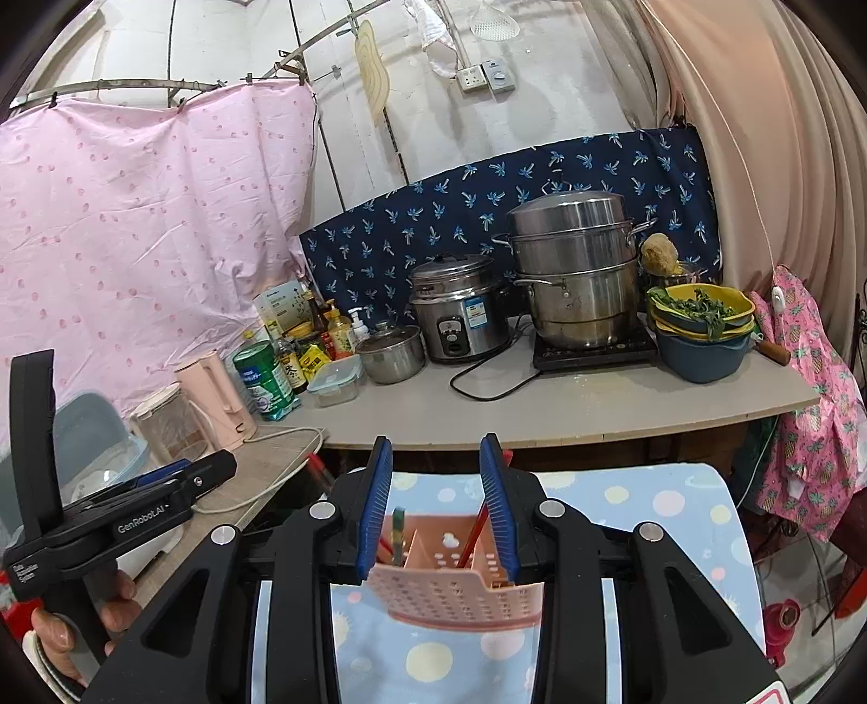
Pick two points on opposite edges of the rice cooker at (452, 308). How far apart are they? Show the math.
True span ≈ 22.8 cm
Edge pixels: (414, 311), (501, 305)
Span in the image = √((501 - 414)² + (311 - 305)²) = 87 px
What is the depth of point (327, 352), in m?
1.069
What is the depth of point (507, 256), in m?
0.979
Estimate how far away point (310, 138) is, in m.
1.038
